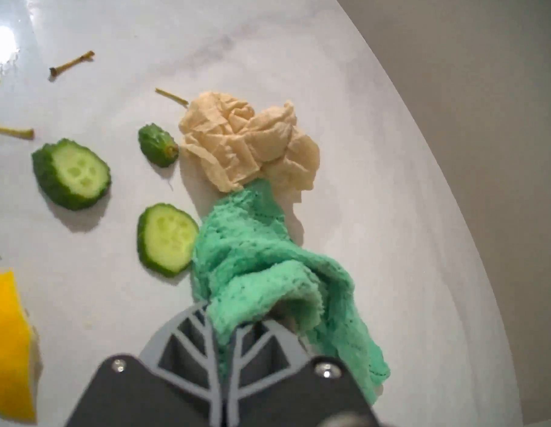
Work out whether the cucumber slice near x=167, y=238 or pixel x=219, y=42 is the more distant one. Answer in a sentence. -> It's pixel x=219, y=42.
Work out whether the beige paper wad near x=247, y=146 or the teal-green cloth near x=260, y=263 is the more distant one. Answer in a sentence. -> It's the beige paper wad.
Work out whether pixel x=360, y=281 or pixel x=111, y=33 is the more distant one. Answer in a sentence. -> It's pixel x=360, y=281.
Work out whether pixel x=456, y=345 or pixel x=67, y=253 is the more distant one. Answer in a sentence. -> It's pixel x=456, y=345.
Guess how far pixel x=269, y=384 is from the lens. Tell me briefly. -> 0.066m, roughly.
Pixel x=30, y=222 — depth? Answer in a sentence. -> It's roughly 0.082m from the lens.
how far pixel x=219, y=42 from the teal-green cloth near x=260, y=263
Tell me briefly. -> roughly 0.183m
